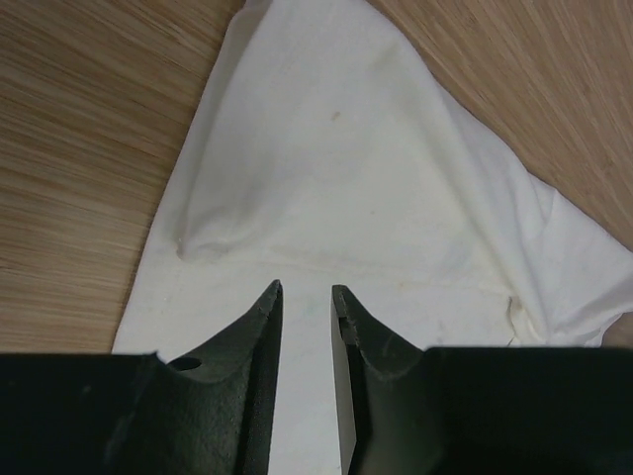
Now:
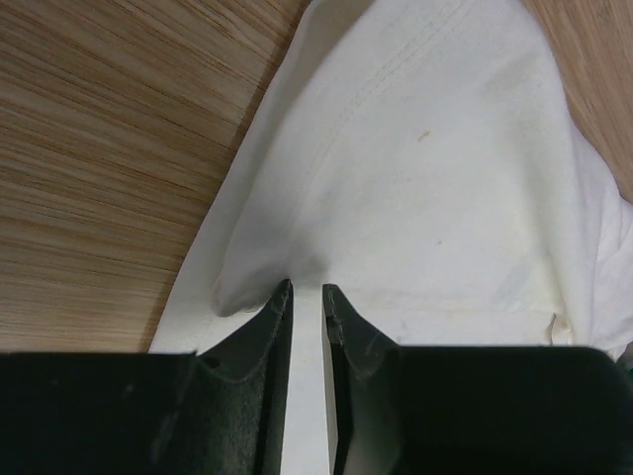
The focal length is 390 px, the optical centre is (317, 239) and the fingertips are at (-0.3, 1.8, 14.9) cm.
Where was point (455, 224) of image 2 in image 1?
[384, 195]
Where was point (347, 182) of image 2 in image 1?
[282, 154]
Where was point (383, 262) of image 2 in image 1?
[325, 227]
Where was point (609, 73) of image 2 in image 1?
[494, 71]
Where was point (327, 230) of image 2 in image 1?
[271, 194]
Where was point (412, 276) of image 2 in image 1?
[355, 242]
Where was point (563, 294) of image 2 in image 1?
[507, 274]
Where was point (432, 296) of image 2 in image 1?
[378, 265]
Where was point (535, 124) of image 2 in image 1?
[417, 101]
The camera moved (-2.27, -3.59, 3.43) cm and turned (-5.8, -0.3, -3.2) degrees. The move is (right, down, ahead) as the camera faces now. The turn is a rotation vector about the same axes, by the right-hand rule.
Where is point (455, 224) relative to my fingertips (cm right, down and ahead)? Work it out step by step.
Match in image 1: (384, 195)
Lens distortion: small
Without the rotation = (384, 195) rotated by (5.8, 0.3, 3.2) degrees = (391, 158)
Parallax in y = 158 - 224 = -66 px
Pixels from centre = 158 - 239 = -81 px
Depth = (focal length * move down - pixels from centre * move ahead) / parallax = (390 * (-3.59) - (-81) * 3.43) / (-66) = (-1400.1 - (-277.83)) / (-66) = -1122.27 / (-66) = 17.0 cm
Right of the camera = (x - centre x) * depth / focal length = (455 - 317) * 17.0 / 390 = 6.0 cm
Down from the camera = (y - centre y) * depth / focal length = (224 - 239) * 17.0 / 390 = -0.7 cm
Offset = (right, down, depth) - fingertips = (6.0, -0.7, 17.0) - (-0.3, 1.8, 14.9) = (6.3, -2.5, 2.1) cm
Would closing now pinch that exact spot? no
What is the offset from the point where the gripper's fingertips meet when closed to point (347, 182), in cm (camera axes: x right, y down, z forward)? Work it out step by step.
Match in image 1: (282, 154)
Lens distortion: small
Without the rotation = (282, 154) rotated by (5.8, 0.3, 3.2) degrees = (289, 110)
Parallax in y = 110 - 182 = -72 px
Pixels from centre = 110 - 239 = -129 px
Depth = (focal length * move down - pixels from centre * move ahead) / parallax = (390 * (-3.59) - (-129) * 3.43) / (-72) = (-1400.1 - (-442.47)) / (-72) = -957.63 / (-72) = 13.3 cm
Right of the camera = (x - centre x) * depth / focal length = (347 - 317) * 13.3 / 390 = 1.0 cm
Down from the camera = (y - centre y) * depth / focal length = (182 - 239) * 13.3 / 390 = -1.9 cm
Offset = (right, down, depth) - fingertips = (1.0, -1.9, 13.3) - (-0.3, 1.8, 14.9) = (1.3, -3.7, -1.6) cm
Would closing now pinch that exact spot? no
